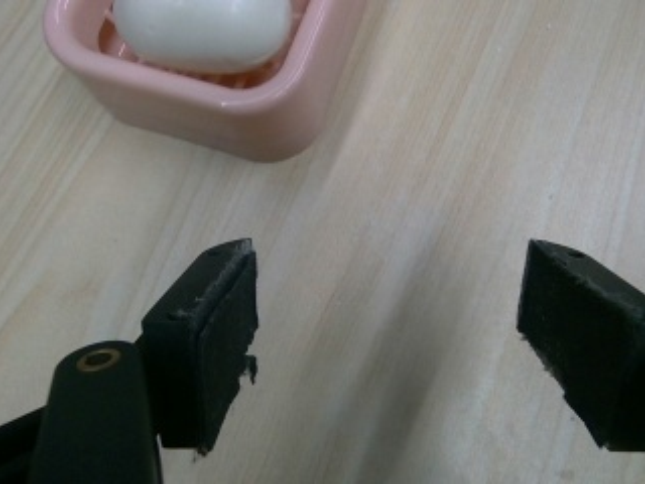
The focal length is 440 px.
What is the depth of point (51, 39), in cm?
13.0
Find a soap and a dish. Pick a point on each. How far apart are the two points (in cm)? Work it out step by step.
Soap: at (200, 31), depth ~ 11.9 cm
Dish: at (216, 95), depth ~ 12.4 cm
Gap in the image plane ~ 1.6 cm
Depth gap = 12.4 - 11.9 = 0.5 cm
Straight-line distance = sqrt(gap in the image plane**2 + depth gap**2) = sqrt(1.6**2 + 0.5**2) = 1.7 cm
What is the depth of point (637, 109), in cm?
15.5
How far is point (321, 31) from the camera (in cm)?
12.8
